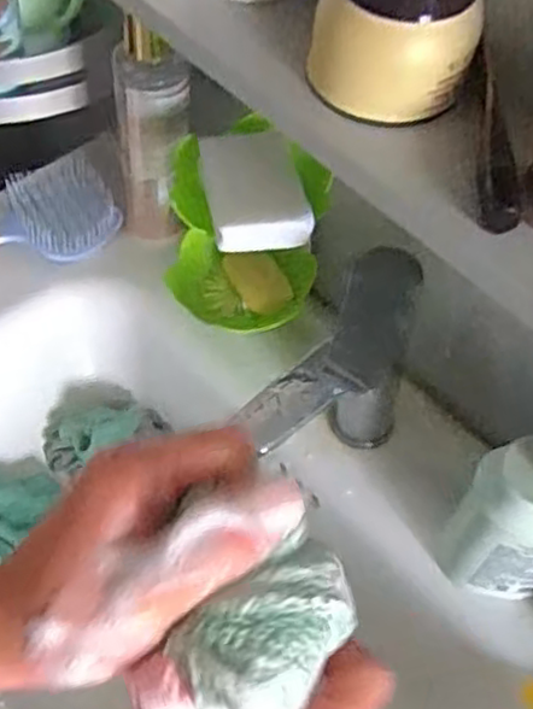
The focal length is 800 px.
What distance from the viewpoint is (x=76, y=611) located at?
24.6 cm

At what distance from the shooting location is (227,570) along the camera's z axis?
0.247 m

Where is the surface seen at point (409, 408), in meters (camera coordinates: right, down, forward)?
(0.107, 0.046, 0.637)

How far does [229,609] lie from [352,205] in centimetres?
45.3

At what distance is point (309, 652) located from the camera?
251 mm

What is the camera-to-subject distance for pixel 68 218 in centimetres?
73.7

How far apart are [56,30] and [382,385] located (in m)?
0.419

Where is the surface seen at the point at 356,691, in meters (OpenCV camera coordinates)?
(0.035, 0.128, 0.291)

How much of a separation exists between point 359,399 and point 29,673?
1.383ft

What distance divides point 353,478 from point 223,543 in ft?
1.355

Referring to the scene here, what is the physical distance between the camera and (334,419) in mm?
648

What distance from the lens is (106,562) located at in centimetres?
24.9

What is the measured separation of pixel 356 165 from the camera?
17.47 inches

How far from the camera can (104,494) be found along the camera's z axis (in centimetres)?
25.6

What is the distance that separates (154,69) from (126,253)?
0.168 m

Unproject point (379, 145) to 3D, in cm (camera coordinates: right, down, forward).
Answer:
(5.4, -10.0, 44.8)

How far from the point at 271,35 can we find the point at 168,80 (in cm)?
15.8

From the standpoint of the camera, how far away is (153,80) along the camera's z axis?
635 millimetres
